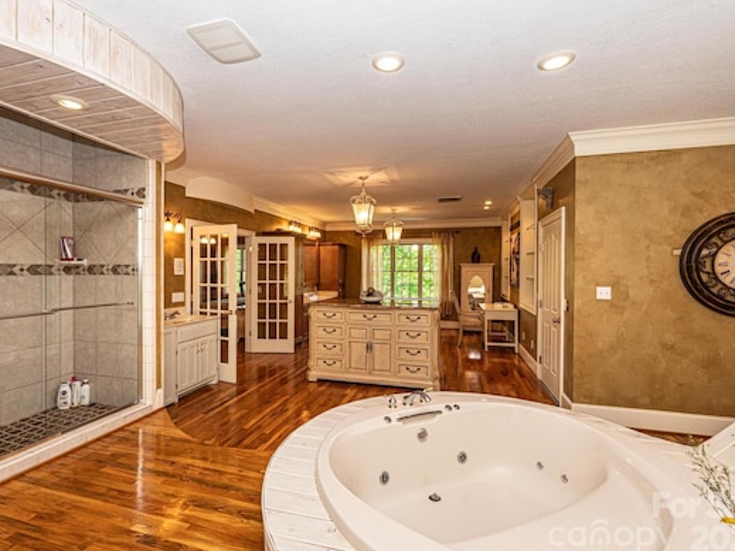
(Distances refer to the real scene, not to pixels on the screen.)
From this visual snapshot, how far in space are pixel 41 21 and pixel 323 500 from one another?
2335 mm

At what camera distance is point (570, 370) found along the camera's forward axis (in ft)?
12.1

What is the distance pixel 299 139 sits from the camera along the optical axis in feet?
11.3

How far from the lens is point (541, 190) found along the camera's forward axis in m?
4.41

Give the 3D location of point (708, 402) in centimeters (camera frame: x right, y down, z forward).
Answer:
(279, 105, 334)

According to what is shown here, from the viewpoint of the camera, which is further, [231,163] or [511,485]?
[231,163]

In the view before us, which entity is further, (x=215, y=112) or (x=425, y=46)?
(x=215, y=112)

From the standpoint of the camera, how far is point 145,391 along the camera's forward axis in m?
3.17

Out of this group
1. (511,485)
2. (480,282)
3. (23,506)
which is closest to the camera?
(23,506)

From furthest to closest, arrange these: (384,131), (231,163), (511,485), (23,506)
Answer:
(231,163) > (384,131) > (511,485) > (23,506)

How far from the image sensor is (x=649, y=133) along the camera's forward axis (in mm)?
3318

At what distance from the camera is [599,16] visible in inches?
72.9

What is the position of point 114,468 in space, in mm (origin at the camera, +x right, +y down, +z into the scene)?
(-1589, 1204, 2320)

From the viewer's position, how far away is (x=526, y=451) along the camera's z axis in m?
2.47

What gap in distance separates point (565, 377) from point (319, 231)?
6.49 meters

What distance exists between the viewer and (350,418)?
2239mm

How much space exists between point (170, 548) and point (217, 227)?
3.47 meters

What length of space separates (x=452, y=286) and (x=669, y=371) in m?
5.52

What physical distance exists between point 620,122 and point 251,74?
2.87 metres

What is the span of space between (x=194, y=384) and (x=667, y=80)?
184 inches

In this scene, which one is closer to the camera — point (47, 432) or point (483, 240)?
point (47, 432)

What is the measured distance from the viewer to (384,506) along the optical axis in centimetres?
220

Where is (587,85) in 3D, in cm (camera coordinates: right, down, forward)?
(139, -121, 254)
